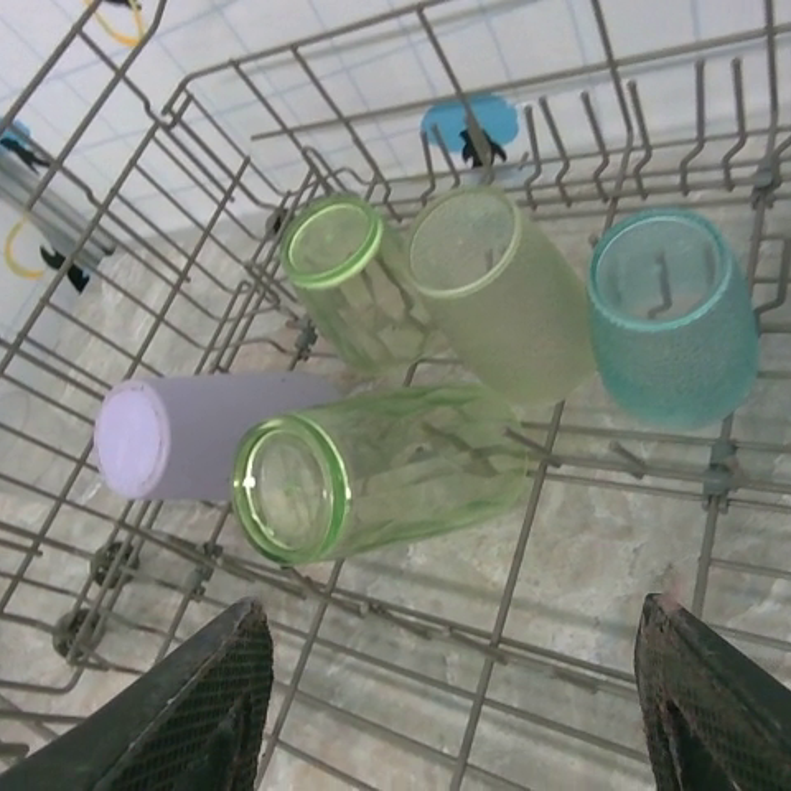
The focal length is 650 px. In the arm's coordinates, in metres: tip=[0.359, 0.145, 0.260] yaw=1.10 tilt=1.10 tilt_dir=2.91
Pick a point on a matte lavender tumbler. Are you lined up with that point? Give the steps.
Matte lavender tumbler: pixel (170, 432)
Where the gripper would land, going straight down: (699, 761)
Error right in the image ≈ -0.195 m
Error up in the image ≈ 0.135 m
Image right, in the arm's axes = (cos(yaw), sin(yaw)) = (cos(1.10), sin(1.10)) = (0.454, 0.891)
Image up, in the arm's axes = (-sin(yaw), cos(yaw)) = (-0.891, 0.454)
Move = error right × image right + error up × image up = -0.195 × (0.454, 0.891) + 0.135 × (-0.891, 0.454) = (-0.209, -0.112) m
Goal = tip + move = (0.359, 0.145) + (-0.209, -0.112) = (0.150, 0.033) m
Distance to move = √((-0.209)² + (-0.112)²) = 0.237 m
Lined up (within 0.02 m)? 0.237 ≥ 0.02, so no
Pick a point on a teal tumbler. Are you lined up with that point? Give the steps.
Teal tumbler: pixel (671, 312)
Where the gripper would land, going straight down: (699, 761)
Error right in the image ≈ 0.038 m (measured parallel to the ground, though from here the point appears left of the landing spot)
Error up in the image ≈ 0.137 m
Image right, in the arm's axes = (cos(yaw), sin(yaw)) = (cos(1.10), sin(1.10)) = (0.454, 0.891)
Image up, in the arm's axes = (-sin(yaw), cos(yaw)) = (-0.891, 0.454)
Move = error right × image right + error up × image up = 0.038 × (0.454, 0.891) + 0.137 × (-0.891, 0.454) = (-0.105, 0.096) m
Goal = tip + move = (0.359, 0.145) + (-0.105, 0.096) = (0.254, 0.241) m
Distance to move = √((-0.105)² + 0.096²) = 0.142 m
Lined up (within 0.02 m)? 0.142 ≥ 0.02, so no
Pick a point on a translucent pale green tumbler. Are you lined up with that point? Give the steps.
Translucent pale green tumbler: pixel (374, 470)
Where the gripper would land, going straight down: (699, 761)
Error right in the image ≈ -0.085 m
Error up in the image ≈ 0.097 m
Image right, in the arm's axes = (cos(yaw), sin(yaw)) = (cos(1.10), sin(1.10)) = (0.454, 0.891)
Image up, in the arm's axes = (-sin(yaw), cos(yaw)) = (-0.891, 0.454)
Move = error right × image right + error up × image up = -0.085 × (0.454, 0.891) + 0.097 × (-0.891, 0.454) = (-0.125, -0.032) m
Goal = tip + move = (0.359, 0.145) + (-0.125, -0.032) = (0.234, 0.113) m
Distance to move = √((-0.125)² + (-0.032)²) = 0.129 m
Lined up (within 0.02 m)? 0.129 ≥ 0.02, so no
